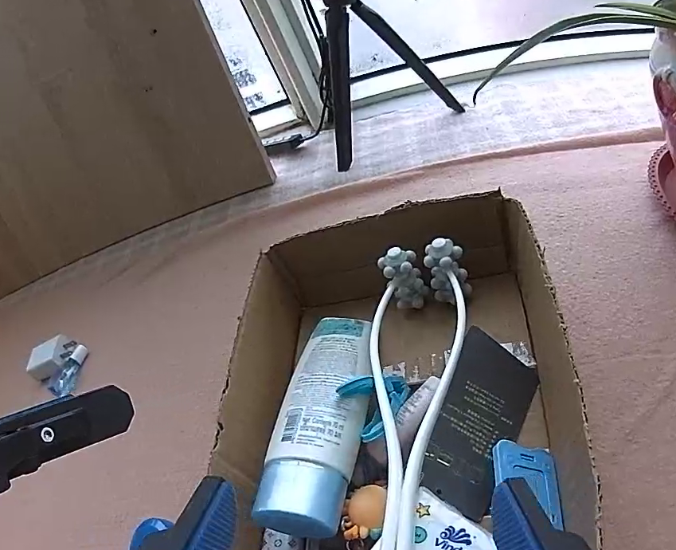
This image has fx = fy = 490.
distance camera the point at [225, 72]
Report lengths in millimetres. about 455 millimetres
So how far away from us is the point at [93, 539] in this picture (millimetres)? about 285 millimetres
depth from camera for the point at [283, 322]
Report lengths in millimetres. about 325 millimetres
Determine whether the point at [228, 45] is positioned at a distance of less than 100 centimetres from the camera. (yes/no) yes
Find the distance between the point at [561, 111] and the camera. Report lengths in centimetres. about 44.1 centimetres
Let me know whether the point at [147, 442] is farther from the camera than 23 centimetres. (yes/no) yes
